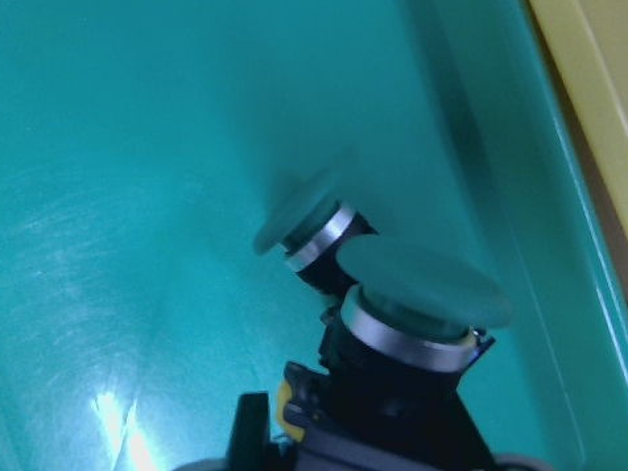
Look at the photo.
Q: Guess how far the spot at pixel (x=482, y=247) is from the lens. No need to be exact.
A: 9 in
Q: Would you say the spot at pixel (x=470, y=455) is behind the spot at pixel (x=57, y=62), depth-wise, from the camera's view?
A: no
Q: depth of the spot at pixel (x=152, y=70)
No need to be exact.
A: 9 in
